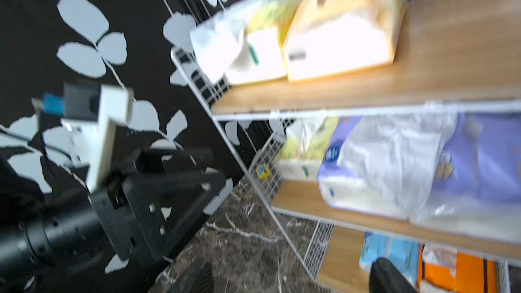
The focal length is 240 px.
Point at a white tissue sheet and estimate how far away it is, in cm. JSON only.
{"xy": [390, 150], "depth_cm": 22.5}
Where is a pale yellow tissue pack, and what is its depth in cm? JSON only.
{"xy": [343, 30], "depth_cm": 18.0}
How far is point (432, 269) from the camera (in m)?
0.36
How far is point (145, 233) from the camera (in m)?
0.18
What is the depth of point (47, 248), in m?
0.19
